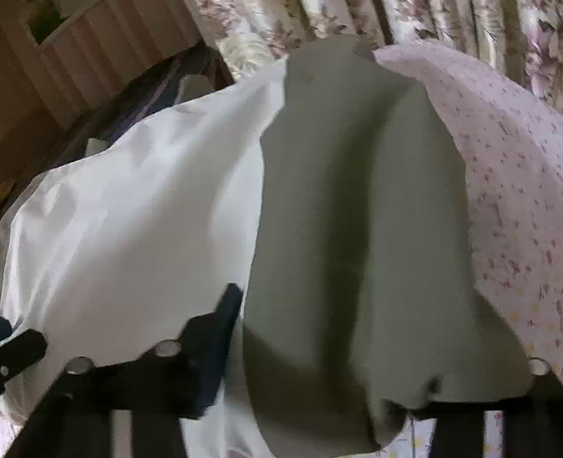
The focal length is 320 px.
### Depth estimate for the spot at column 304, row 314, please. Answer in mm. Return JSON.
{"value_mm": 101}

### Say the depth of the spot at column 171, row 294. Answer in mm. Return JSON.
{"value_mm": 153}

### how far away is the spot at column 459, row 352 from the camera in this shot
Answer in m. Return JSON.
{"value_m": 0.064}

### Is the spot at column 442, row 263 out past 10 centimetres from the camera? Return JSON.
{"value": false}

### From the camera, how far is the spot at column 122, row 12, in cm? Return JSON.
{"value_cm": 221.6}

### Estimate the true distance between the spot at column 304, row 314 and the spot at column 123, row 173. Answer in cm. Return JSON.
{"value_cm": 21.9}

